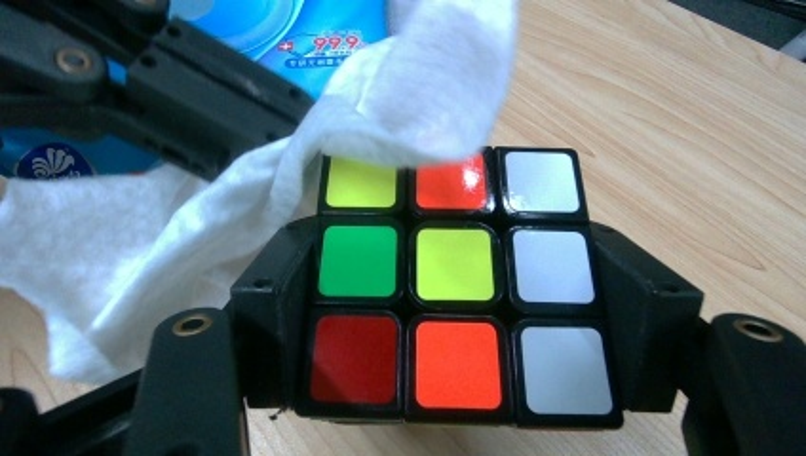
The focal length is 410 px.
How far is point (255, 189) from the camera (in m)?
0.09
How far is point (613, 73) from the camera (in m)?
0.28
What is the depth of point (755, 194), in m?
0.23
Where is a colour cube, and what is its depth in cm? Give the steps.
Pixel: (457, 285)
Endpoints: (316, 287), (599, 287)
Apparent size = 599 − 316 = 283 px
Physical size ≈ 4.9 cm
Distance from the camera = focal length × physical size / apparent size = 410 × 4.9 / 283 = 7.1 cm
